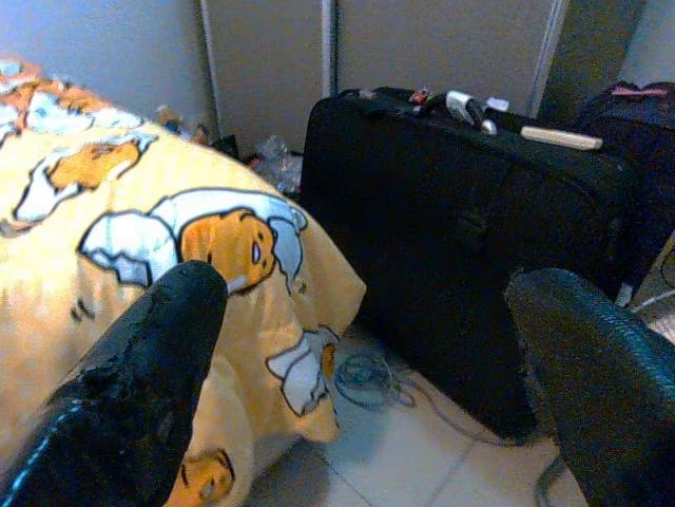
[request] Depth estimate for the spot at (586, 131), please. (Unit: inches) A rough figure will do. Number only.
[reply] 30
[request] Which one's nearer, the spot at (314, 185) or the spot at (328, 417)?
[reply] spot at (328, 417)
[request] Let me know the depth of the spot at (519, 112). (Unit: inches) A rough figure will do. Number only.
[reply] 36
